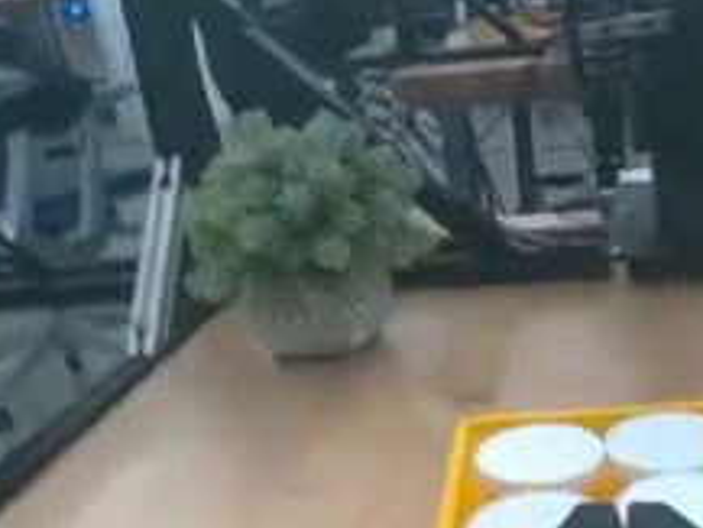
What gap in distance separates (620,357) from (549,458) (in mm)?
251

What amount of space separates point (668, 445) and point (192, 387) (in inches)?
14.41

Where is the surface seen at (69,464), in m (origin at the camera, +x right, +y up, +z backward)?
(-0.143, -0.106, -0.569)

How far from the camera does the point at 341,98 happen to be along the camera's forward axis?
0.743 meters

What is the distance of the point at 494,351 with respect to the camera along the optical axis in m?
0.624

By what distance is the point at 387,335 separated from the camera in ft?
2.219

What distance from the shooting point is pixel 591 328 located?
2.079ft

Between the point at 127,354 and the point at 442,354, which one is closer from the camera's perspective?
the point at 442,354

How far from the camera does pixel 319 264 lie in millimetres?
596

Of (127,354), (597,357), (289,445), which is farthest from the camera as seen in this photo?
(127,354)

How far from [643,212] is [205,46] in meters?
0.325

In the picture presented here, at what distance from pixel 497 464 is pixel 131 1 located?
1.648 ft

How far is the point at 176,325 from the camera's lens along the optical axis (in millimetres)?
741

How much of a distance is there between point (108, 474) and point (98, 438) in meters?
0.051

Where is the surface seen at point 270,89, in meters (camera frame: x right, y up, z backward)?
(-0.051, 0.119, -0.765)

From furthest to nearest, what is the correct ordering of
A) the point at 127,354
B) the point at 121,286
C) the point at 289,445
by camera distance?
the point at 121,286 → the point at 127,354 → the point at 289,445

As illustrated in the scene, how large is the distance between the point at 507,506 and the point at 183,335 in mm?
443

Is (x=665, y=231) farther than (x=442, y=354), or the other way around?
(x=665, y=231)

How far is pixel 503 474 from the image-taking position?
0.340 meters

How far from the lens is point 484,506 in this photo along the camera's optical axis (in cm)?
34.3

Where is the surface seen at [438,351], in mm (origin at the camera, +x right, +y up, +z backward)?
(54, -53, -638)

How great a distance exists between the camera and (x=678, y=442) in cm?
34.2

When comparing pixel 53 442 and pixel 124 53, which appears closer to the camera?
pixel 53 442
